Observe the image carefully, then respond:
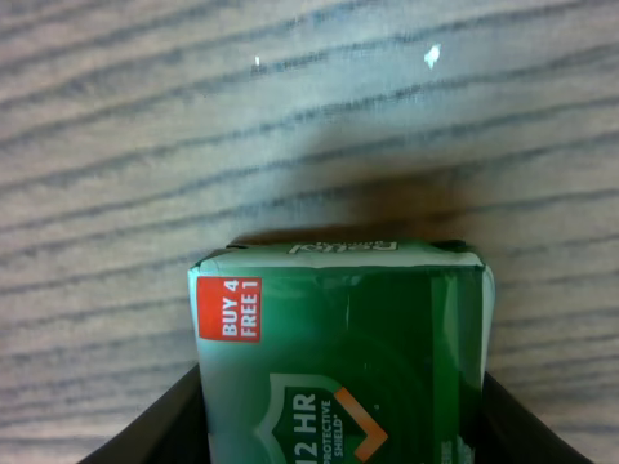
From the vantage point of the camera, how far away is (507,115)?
0.09 m

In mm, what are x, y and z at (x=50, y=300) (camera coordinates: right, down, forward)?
(-65, 17, 109)

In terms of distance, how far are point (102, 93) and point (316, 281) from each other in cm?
7.1

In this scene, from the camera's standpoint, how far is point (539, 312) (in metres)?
0.09

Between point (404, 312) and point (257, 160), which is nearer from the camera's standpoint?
point (404, 312)

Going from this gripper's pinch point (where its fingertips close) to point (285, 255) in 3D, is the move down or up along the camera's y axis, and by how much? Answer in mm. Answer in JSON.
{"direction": "up", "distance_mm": 30}

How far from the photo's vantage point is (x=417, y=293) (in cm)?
6.6

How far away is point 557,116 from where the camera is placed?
3.41 inches

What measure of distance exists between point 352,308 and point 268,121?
0.05m

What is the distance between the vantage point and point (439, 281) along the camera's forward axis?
0.07m

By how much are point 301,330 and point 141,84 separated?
69 millimetres

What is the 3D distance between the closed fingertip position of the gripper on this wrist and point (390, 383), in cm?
2.9

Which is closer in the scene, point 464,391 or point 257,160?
point 464,391

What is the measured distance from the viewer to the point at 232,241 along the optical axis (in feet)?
0.33

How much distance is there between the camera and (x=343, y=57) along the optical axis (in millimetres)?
91

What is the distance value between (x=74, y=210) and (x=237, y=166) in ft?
0.14

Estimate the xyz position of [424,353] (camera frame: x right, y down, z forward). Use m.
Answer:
(0.019, 0.020, 0.067)

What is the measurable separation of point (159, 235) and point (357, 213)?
0.05 metres

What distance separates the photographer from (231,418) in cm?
7.4

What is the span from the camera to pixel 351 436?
0.230 ft

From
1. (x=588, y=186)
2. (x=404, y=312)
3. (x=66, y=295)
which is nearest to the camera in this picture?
(x=404, y=312)

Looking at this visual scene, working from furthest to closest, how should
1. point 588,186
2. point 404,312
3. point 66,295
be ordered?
point 66,295, point 588,186, point 404,312

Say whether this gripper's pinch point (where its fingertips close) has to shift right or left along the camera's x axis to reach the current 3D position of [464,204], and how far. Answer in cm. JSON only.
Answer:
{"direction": "right", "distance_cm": 2.9}

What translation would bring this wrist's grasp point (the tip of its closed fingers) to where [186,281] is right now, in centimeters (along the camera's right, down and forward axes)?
(-3.6, -2.2, 0.9)

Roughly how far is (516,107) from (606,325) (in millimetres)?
54

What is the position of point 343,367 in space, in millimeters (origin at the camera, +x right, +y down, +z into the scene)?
(6, 22, 69)
